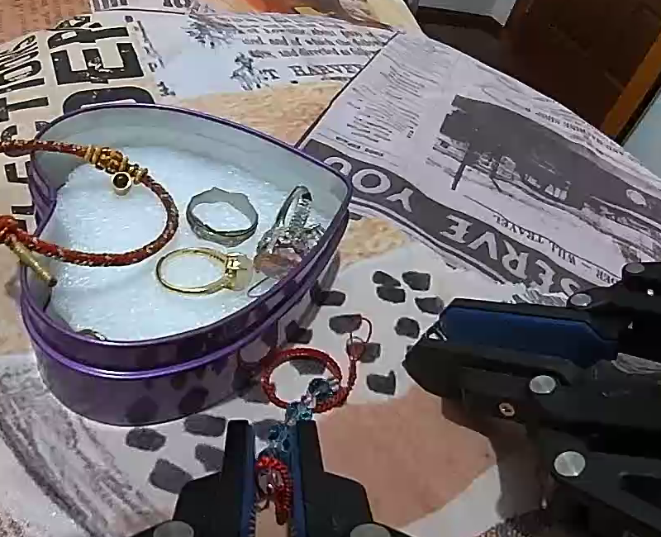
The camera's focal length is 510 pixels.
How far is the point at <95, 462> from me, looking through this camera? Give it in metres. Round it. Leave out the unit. 0.11
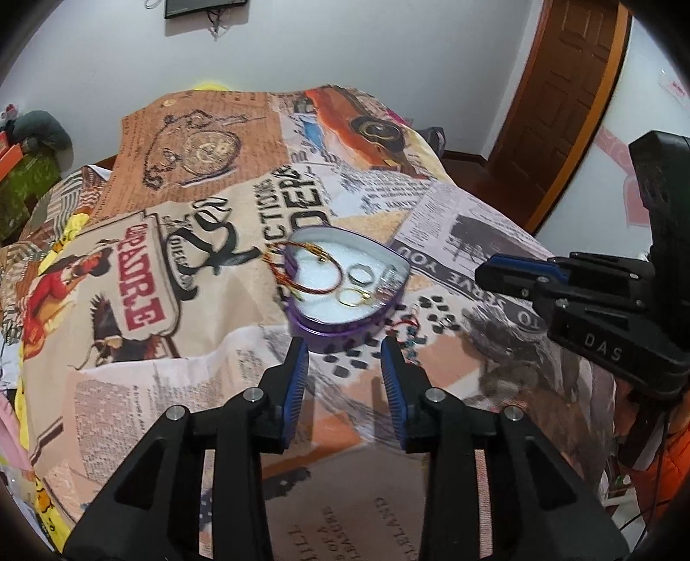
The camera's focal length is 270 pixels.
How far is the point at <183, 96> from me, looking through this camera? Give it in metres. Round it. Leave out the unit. 0.46
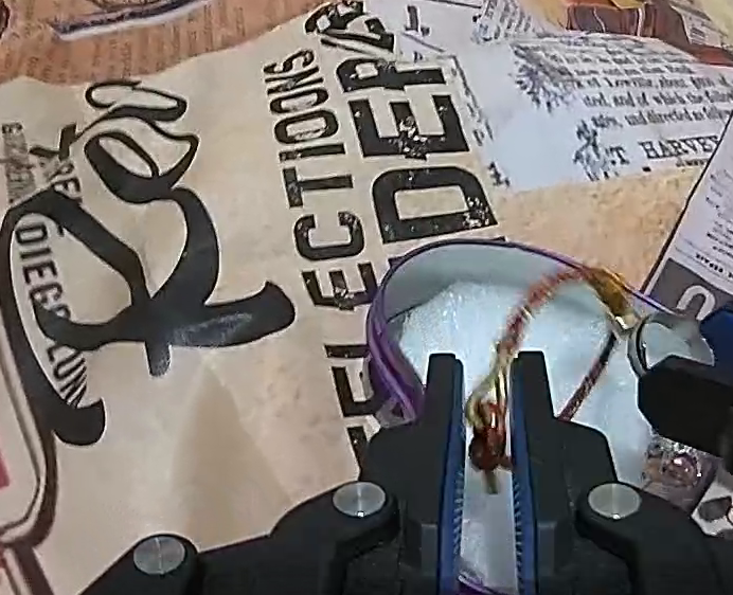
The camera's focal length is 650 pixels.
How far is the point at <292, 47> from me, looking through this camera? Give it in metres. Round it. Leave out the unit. 0.28
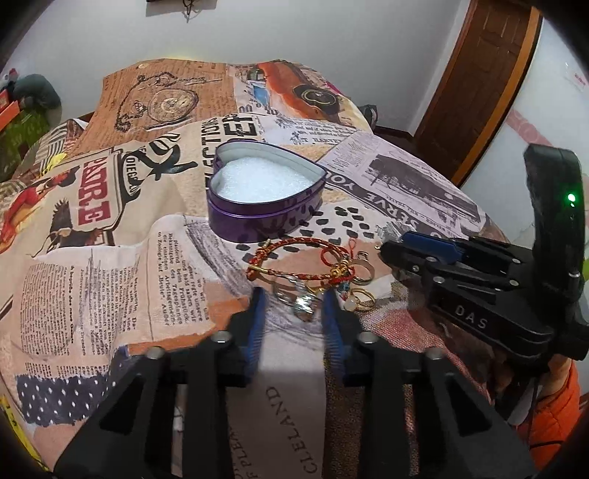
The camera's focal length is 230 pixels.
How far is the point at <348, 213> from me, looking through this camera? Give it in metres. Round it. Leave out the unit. 0.20
